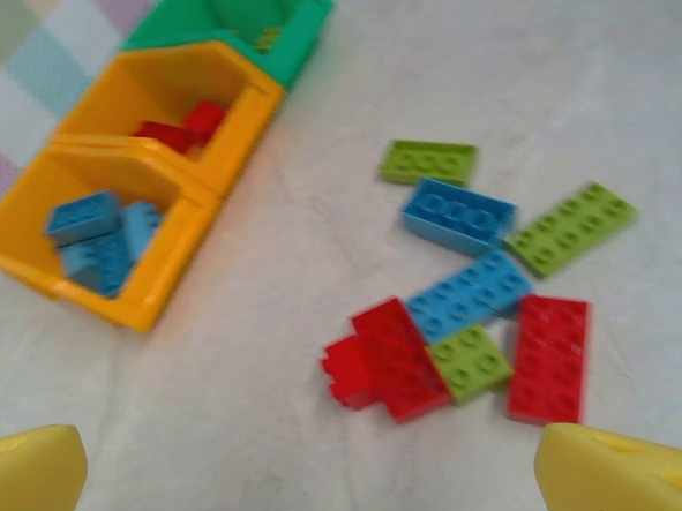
(1) The small green brick at x=591, y=216 stays where it is. Does the blue brick at x=457, y=218 need to be moved left or right to reach it?
Solution: right
(2) Can you tell me whether moving the gripper 0.42 meters forward would bring its fingertips beyond the blue brick at x=457, y=218? (yes/no)
Solution: yes
